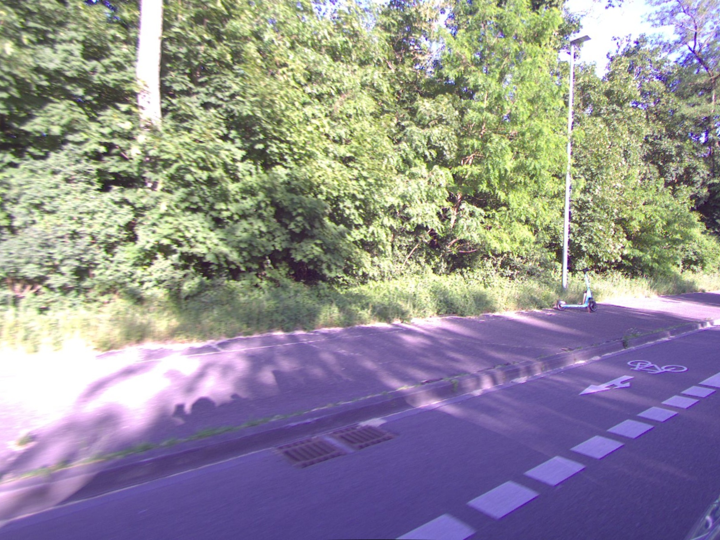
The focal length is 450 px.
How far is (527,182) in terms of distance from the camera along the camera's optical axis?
13640 mm

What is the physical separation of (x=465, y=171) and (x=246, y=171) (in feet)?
22.4

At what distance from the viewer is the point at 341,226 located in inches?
386

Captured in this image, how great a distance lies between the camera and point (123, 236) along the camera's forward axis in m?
8.92

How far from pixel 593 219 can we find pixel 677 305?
452cm

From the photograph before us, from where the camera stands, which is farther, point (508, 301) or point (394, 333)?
point (508, 301)

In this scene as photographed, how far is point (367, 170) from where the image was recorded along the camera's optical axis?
1002 centimetres

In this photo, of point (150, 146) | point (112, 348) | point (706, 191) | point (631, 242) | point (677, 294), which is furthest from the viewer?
point (706, 191)

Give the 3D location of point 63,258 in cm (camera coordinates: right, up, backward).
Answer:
(-463, 18, -721)

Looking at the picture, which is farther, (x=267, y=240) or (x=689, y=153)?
(x=689, y=153)

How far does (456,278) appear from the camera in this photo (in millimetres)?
13227

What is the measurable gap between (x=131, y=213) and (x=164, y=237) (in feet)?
7.26

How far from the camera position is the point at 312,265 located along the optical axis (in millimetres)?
9668

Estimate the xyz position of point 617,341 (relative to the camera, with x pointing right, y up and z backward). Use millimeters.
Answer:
(4875, -1302, -8232)

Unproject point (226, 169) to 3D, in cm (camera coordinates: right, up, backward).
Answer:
(-255, 184, -864)

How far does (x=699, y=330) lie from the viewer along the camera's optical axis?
34.0ft

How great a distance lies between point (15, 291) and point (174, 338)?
8.65ft

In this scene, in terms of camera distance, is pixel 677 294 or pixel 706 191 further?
pixel 706 191

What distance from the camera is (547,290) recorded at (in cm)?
1297

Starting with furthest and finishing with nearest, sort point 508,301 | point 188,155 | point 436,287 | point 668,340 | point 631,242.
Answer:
point 631,242 > point 508,301 > point 436,287 > point 668,340 > point 188,155

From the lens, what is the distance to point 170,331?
6.92m

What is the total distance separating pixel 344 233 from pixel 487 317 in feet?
12.8

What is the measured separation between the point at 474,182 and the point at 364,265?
4153 mm
